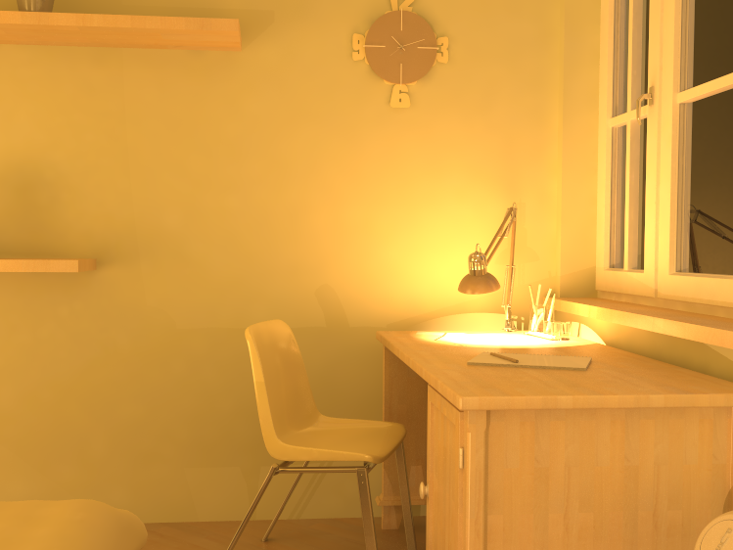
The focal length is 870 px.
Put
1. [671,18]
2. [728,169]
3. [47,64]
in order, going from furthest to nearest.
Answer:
[47,64]
[671,18]
[728,169]

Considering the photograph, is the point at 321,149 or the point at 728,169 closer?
the point at 728,169

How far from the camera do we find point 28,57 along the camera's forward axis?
122 inches

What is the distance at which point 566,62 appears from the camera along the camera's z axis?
128 inches

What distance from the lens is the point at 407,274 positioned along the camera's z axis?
327 centimetres

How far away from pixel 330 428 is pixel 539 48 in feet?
5.34

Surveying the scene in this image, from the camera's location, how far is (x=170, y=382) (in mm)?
3185

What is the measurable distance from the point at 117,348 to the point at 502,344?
140 cm

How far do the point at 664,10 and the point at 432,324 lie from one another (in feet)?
4.42

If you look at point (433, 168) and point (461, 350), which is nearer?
point (461, 350)

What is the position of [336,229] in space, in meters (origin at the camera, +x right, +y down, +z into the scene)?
(-0.11, -0.17, 3.24)

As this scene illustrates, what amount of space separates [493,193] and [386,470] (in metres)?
1.11

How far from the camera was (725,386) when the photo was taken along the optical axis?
194 centimetres

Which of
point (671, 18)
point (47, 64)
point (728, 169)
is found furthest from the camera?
point (47, 64)

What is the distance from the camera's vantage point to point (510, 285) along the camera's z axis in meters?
3.19

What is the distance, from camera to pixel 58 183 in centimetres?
312

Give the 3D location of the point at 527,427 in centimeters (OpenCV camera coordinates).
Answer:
(34, 32, 184)

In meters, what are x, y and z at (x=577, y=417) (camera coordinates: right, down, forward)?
(0.45, 0.30, 1.85)

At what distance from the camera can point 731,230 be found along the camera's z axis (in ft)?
7.75

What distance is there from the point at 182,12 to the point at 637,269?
1.85 m

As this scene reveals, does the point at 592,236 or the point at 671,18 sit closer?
the point at 671,18

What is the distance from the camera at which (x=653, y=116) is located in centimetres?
278

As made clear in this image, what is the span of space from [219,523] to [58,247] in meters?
1.17
